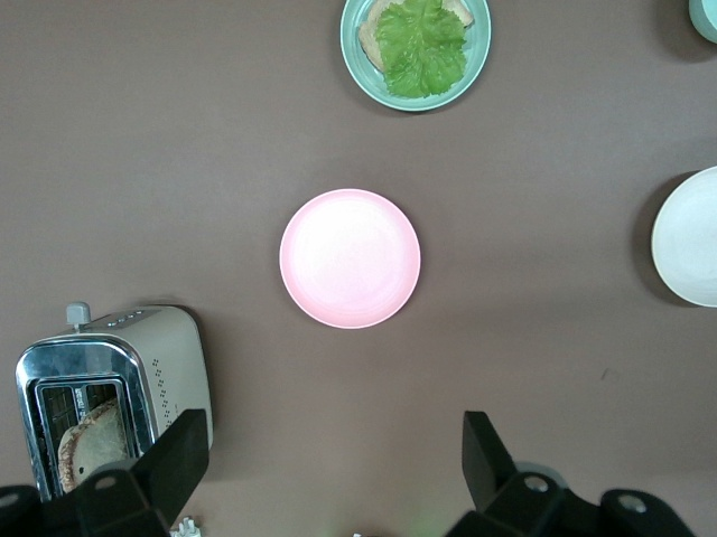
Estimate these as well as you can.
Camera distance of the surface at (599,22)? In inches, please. 22.7 inches.
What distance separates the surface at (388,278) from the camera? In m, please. 0.629 meters.
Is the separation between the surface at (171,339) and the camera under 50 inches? Yes.
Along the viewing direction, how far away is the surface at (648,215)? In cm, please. 61.2 centimeters.
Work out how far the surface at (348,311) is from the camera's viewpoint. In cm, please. 63.3 centimeters.
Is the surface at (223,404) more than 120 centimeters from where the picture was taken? No.
